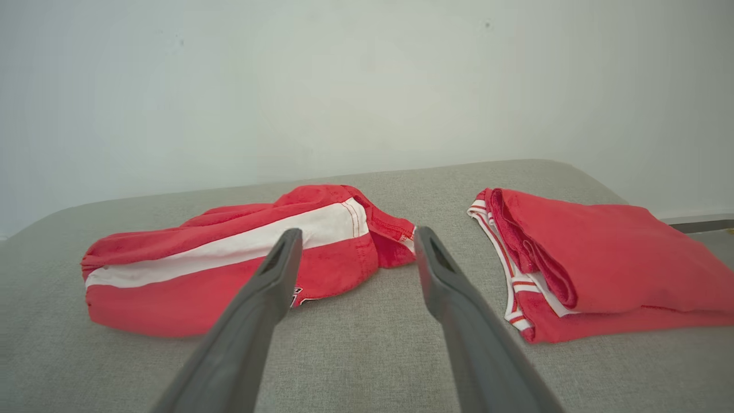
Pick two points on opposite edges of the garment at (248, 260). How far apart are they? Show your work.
Physical size ~ 32.0 cm
Opposite edges: (87, 302), (407, 220)
Size in pixels = sqrt((407 - 87)**2 + (302 - 220)**2) = 330 px
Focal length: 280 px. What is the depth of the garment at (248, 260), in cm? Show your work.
Depth = focal length * physical size / size in pixels = 280 * 32.0 / 330 = 27.2 cm
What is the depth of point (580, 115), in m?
0.570
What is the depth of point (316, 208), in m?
0.270
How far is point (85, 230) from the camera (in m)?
0.433
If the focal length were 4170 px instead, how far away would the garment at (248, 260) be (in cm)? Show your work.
Depth = focal length * physical size / size in pixels = 4170 * 32.0 / 330 = 404.4 cm
